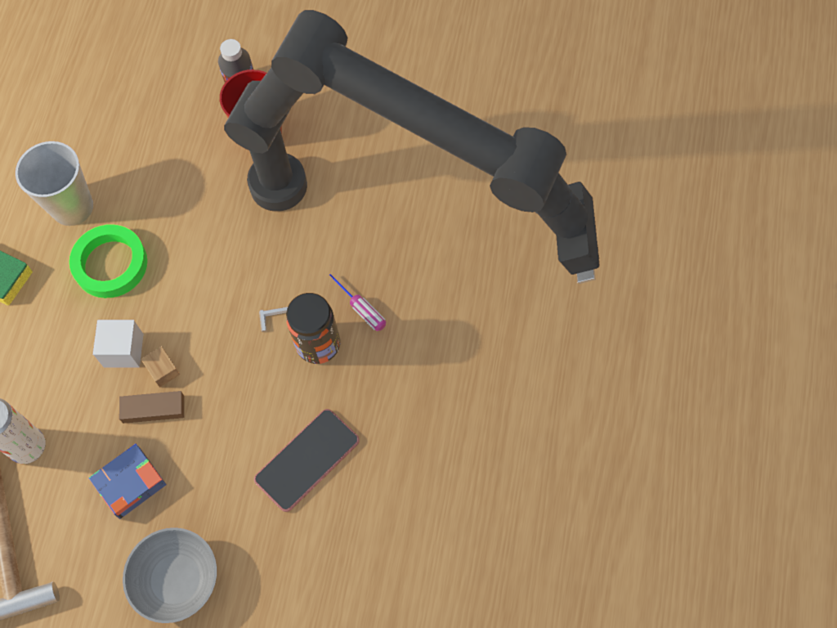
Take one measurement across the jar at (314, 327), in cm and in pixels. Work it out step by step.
Actual size ≈ 6.1 cm
Opposite edges: (291, 334), (335, 322)
Apparent size = √((335 - 291)² + (334 - 322)²) = 46 px
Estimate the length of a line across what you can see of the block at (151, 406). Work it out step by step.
Actual size ≈ 8.8 cm
Opposite edges: (119, 410), (183, 404)
Apparent size = √((183 - 119)² + (410 - 404)²) = 64 px
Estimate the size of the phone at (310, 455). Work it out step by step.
Actual size ≈ 14.3 cm
Opposite edges: (268, 497), (344, 422)
Apparent size = √((344 - 268)² + (497 - 422)²) = 107 px
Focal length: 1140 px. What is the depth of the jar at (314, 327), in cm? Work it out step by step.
Depth = focal length · actual size / apparent size = 1140 · 6.1 / 46 = 151.2 cm
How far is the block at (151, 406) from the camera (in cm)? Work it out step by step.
Depth = focal length · actual size / apparent size = 1140 · 8.8 / 64 = 156.8 cm
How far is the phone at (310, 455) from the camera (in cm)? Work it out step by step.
Depth = focal length · actual size / apparent size = 1140 · 14.3 / 107 = 152.4 cm
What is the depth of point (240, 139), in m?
1.548
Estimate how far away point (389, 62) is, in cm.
180.9
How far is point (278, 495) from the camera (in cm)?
153.2
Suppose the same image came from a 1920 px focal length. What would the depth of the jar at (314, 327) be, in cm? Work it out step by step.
Depth = focal length · actual size / apparent size = 1920 · 6.1 / 46 = 254.6 cm
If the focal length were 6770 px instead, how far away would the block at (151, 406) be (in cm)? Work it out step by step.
Depth = focal length · actual size / apparent size = 6770 · 8.8 / 64 = 930.9 cm
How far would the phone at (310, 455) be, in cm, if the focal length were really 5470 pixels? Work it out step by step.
Depth = focal length · actual size / apparent size = 5470 · 14.3 / 107 = 731.0 cm
